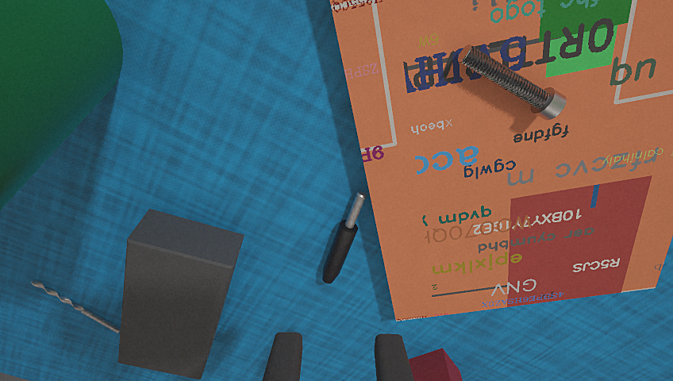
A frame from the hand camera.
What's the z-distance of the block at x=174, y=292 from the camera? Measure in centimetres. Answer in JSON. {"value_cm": 16.4}
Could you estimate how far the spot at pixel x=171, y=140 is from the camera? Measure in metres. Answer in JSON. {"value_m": 0.150}
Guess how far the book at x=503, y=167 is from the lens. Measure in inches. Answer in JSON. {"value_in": 5.6}
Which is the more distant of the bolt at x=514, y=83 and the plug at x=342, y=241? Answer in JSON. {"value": "plug"}
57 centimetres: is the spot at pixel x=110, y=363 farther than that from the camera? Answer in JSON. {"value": false}
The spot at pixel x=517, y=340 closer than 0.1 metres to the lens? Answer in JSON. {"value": false}
